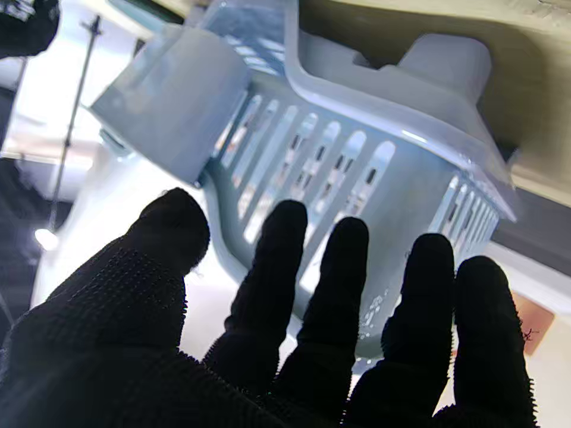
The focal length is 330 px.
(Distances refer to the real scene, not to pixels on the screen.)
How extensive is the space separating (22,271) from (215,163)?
401.3cm

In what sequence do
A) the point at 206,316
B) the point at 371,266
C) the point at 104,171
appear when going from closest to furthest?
the point at 371,266
the point at 206,316
the point at 104,171

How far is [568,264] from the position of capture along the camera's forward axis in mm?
439

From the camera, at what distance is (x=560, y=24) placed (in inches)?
5.36

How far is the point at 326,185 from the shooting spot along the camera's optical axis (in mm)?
207

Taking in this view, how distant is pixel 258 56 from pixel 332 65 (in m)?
0.164

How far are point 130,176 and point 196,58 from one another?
3.143 feet

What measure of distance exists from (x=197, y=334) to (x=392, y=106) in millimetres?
858

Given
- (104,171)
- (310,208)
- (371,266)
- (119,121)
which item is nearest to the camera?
(371,266)

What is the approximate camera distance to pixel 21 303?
9.908 ft

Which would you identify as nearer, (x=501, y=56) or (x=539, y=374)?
(x=501, y=56)

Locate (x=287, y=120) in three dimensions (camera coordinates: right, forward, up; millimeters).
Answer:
(2, 236, 67)

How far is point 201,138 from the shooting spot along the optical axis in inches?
9.73

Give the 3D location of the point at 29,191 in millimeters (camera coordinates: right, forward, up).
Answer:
(-3196, 4225, 284)

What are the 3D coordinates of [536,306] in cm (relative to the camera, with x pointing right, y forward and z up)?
(37.9, 46.5, -13.9)

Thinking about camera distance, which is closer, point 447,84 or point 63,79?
point 447,84

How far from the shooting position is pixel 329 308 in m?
0.120

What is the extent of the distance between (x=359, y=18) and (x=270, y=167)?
119mm

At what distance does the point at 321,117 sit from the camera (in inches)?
8.57

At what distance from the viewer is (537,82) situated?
18.7cm

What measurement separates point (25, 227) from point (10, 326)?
1535mm

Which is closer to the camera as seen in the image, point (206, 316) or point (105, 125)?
point (105, 125)

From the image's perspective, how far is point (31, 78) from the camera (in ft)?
8.180
